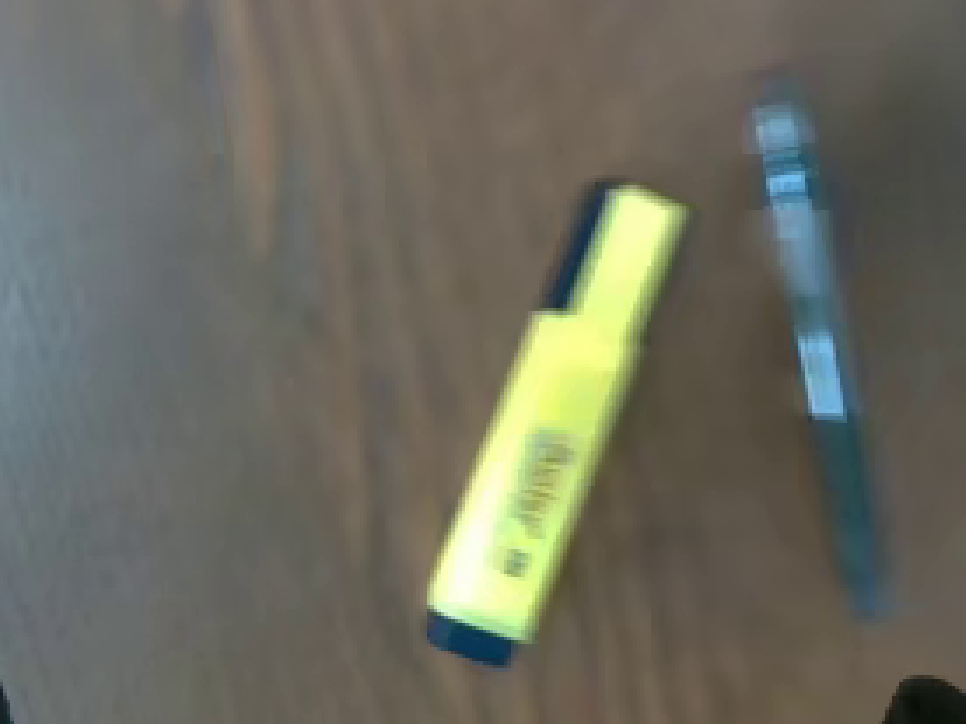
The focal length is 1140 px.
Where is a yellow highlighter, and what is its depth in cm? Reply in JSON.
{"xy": [561, 389], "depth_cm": 27.0}
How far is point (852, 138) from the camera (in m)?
0.290
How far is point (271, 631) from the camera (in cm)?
26.7
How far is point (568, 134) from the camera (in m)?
0.275
